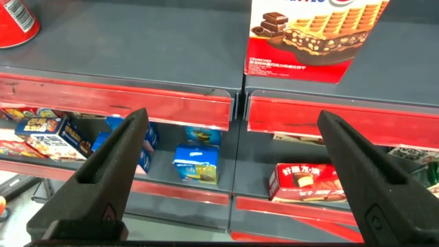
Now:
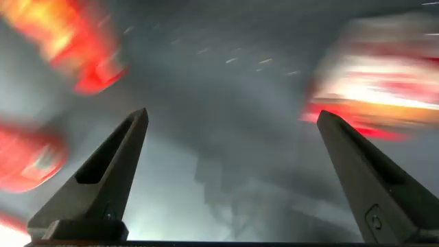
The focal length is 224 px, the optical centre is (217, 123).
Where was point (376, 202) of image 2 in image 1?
on the gripper
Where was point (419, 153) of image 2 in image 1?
out of view
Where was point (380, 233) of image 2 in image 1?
on the gripper
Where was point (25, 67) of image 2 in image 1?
out of view
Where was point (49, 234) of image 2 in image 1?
on the gripper
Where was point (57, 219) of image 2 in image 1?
on the gripper
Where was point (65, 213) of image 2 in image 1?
on the gripper
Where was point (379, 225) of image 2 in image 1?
on the gripper
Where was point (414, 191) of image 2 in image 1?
on the gripper
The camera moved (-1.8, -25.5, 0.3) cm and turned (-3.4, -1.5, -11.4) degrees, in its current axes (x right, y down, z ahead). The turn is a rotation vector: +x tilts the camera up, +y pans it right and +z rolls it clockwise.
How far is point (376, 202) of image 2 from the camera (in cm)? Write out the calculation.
Match in image 1: it moves with the camera, so can't triangulate
Depth ≈ 7.8 cm
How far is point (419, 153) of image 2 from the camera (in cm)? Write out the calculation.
Match in image 1: out of view, so can't triangulate
Depth ≈ 31.0 cm
